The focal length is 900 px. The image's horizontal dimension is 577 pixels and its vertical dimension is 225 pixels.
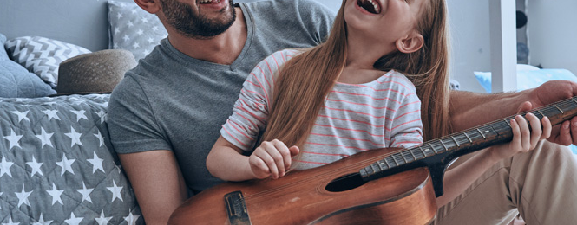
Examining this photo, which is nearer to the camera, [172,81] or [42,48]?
[172,81]

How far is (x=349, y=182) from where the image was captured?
1.33 m

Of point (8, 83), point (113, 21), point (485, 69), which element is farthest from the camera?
point (485, 69)

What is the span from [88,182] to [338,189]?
47 cm

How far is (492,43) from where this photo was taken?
210 centimetres

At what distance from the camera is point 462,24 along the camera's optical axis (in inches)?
145

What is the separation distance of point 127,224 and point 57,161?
0.16 meters

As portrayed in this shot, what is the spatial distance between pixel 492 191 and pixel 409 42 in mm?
281

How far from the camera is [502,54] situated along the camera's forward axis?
2.06 m

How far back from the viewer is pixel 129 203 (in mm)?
1573

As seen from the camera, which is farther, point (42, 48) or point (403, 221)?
point (42, 48)

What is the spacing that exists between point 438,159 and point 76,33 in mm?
1717

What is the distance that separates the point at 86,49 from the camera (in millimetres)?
2717

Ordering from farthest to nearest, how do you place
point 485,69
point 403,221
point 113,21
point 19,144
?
point 485,69
point 113,21
point 19,144
point 403,221

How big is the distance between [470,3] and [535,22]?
1.24 ft

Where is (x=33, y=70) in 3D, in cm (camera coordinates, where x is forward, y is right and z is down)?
(244, -69, -11)

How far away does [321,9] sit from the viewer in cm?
178

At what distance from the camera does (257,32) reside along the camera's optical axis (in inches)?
66.4

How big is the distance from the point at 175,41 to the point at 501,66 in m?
0.82

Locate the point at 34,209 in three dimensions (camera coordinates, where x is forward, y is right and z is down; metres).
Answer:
(1.49, -0.42, 0.16)

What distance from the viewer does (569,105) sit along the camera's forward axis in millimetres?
1346

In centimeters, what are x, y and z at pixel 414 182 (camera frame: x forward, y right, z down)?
(130, 18, 10)
